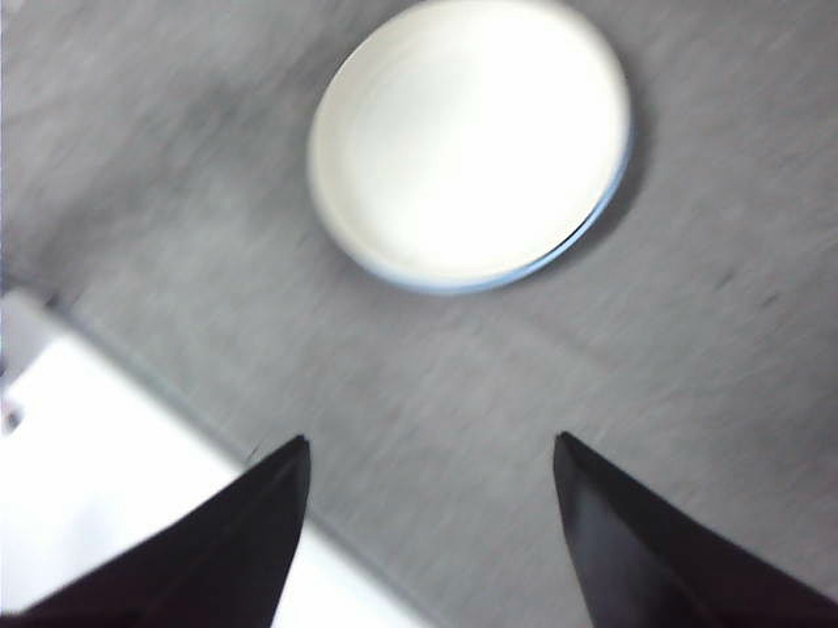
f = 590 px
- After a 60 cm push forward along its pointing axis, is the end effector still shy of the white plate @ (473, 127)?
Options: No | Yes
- No
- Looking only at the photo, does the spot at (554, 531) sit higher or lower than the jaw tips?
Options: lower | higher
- lower
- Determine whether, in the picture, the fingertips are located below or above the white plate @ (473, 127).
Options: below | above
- below
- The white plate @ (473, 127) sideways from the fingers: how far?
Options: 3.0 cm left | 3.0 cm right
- 3.0 cm right
